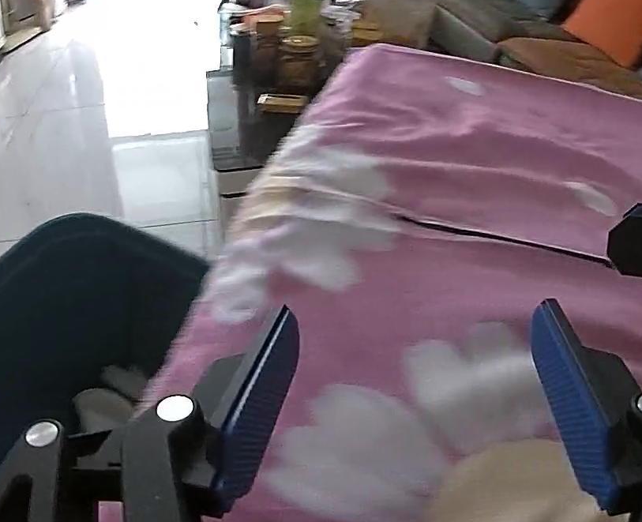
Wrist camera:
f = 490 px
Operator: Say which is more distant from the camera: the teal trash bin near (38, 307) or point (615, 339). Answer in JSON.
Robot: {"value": "teal trash bin near (38, 307)"}
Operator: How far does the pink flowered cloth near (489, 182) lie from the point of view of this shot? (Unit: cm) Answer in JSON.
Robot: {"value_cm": 26.1}
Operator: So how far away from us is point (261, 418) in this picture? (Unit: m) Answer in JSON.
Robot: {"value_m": 0.094}
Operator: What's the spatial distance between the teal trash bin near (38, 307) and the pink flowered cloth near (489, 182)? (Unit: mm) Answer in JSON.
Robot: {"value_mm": 291}
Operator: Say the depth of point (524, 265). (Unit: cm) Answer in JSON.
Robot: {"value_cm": 21.5}
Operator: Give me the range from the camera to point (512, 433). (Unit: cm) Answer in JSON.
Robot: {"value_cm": 15.5}
